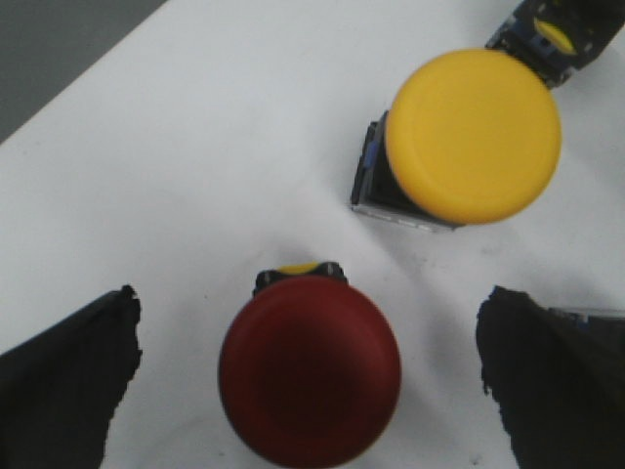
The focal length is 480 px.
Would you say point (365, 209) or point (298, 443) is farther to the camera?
point (365, 209)

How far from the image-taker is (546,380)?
3.17 inches

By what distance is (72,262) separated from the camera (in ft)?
0.562

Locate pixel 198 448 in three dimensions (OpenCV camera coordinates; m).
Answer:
(-0.040, 0.082, 0.167)

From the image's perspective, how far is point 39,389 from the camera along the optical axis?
0.223 ft

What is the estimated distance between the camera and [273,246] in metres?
0.174

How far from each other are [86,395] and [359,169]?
11.0 centimetres

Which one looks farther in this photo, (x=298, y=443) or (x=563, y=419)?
(x=298, y=443)

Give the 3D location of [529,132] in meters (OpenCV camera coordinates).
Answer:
(0.047, -0.017, 0.104)

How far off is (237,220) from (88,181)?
0.182ft

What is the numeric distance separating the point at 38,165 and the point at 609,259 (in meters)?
0.211

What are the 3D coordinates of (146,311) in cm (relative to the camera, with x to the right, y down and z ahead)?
(-5.9, 3.5, 17.0)

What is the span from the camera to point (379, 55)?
0.598ft

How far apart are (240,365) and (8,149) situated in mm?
134

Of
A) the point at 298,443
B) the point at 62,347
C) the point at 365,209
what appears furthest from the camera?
the point at 365,209

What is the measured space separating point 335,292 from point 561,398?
1.71 inches

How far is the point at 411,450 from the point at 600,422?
11.5 cm

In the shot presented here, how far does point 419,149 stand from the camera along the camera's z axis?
0.102 m

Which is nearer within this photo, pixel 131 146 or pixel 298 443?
pixel 298 443

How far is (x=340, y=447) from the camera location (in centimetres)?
9.6

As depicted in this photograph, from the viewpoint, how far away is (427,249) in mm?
176

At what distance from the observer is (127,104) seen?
0.581ft

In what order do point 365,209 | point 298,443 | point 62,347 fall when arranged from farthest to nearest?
point 365,209
point 298,443
point 62,347
